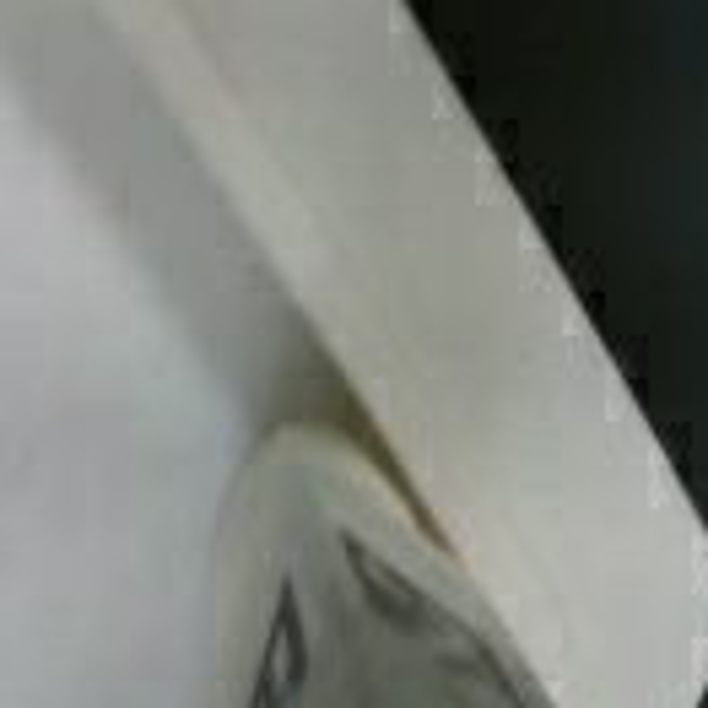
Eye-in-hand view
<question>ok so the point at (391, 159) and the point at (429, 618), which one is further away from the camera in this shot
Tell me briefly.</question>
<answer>The point at (391, 159) is further.</answer>
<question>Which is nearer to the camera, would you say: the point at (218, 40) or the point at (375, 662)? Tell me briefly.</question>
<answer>The point at (375, 662), it seems.</answer>
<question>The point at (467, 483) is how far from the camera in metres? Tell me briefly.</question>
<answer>Roughly 0.124 m.</answer>
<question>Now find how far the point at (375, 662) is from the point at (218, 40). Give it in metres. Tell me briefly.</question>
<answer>0.066 m</answer>
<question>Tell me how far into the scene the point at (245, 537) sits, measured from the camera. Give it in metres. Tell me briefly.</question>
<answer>The depth is 0.128 m.</answer>
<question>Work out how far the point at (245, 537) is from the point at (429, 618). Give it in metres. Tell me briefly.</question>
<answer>Estimated: 0.047 m.</answer>
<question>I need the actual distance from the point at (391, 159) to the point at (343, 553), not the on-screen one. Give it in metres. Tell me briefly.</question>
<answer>Approximately 0.043 m.</answer>
